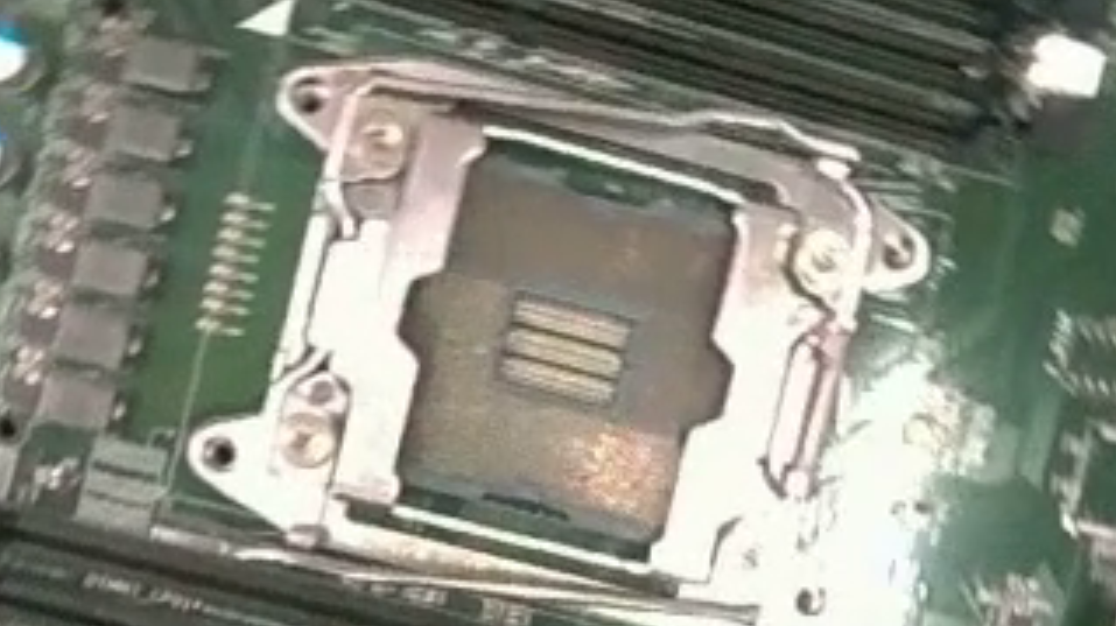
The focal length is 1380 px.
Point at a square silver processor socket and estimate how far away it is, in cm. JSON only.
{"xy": [554, 354], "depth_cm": 21.1}
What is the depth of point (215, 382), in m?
0.211
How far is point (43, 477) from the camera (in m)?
0.210
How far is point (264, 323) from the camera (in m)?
0.211
